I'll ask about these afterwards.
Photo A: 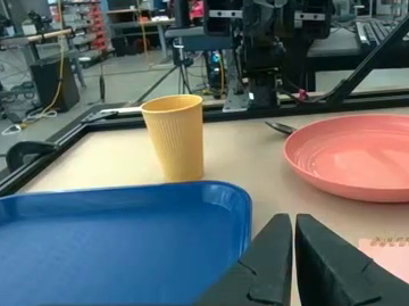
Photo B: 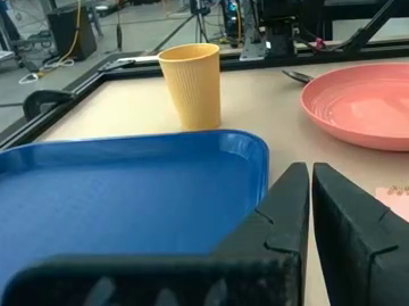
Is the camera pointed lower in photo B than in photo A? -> yes
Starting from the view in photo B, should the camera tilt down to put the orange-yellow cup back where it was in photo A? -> no
